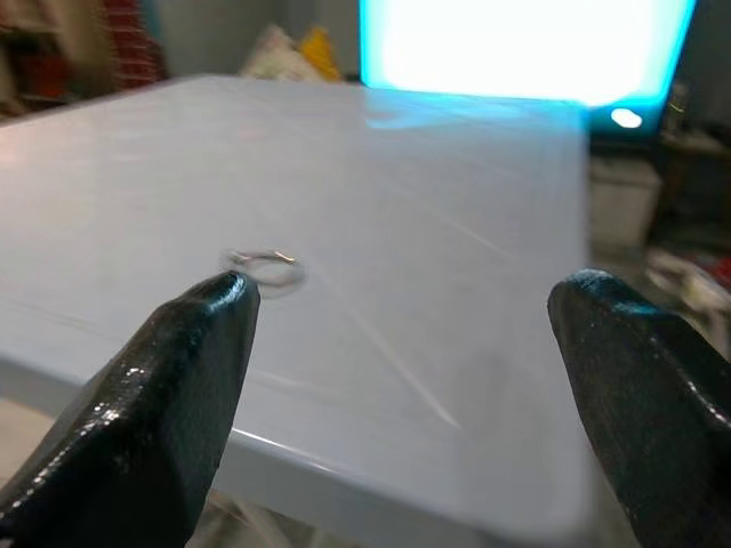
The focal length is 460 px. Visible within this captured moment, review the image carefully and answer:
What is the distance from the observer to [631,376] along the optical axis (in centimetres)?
7.3

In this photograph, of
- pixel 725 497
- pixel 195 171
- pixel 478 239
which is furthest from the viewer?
pixel 195 171

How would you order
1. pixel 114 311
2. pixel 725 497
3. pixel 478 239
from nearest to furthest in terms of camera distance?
pixel 725 497, pixel 114 311, pixel 478 239

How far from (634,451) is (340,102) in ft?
2.50

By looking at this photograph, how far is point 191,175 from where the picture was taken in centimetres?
43.9

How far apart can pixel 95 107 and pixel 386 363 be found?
81.5 cm

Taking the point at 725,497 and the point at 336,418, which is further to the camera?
the point at 336,418

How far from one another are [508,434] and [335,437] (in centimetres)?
6.2

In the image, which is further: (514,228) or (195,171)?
(195,171)

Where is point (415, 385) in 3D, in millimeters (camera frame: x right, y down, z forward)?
(21, 47, 189)

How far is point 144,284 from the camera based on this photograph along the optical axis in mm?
263

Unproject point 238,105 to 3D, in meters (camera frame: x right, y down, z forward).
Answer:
(-0.212, -0.275, 0.773)

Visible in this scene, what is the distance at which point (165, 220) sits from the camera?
1.132 ft

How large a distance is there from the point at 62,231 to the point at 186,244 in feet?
0.35

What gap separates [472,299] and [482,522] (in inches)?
4.81

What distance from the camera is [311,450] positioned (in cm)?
16.2

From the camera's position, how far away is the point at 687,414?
0.06m

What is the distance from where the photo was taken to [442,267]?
0.892ft

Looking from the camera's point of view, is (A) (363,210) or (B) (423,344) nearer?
(B) (423,344)

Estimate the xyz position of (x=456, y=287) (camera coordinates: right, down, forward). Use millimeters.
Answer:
(50, 10, 252)

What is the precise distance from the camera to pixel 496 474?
0.15 meters

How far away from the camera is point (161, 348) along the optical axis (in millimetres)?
67
